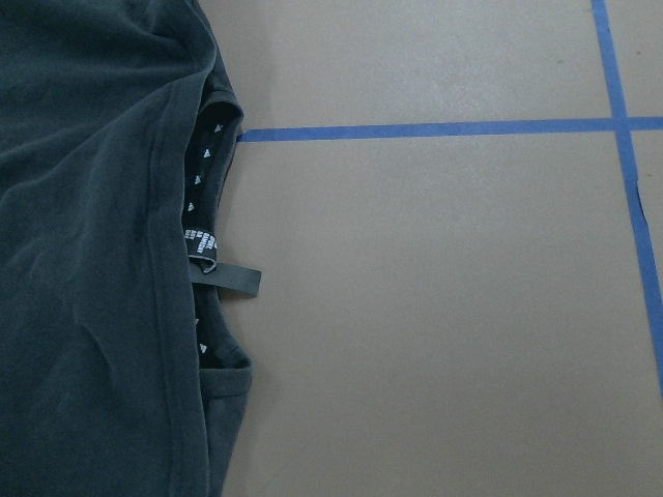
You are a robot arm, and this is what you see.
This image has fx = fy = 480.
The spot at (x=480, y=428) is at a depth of 27 centimeters.
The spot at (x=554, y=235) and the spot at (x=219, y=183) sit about 22 centimeters from each other.
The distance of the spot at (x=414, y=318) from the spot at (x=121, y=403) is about 18 centimeters.
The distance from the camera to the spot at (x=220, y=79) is 35 centimeters.
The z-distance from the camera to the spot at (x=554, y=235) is 30 centimeters.
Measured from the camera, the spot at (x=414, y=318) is 29 centimeters away.
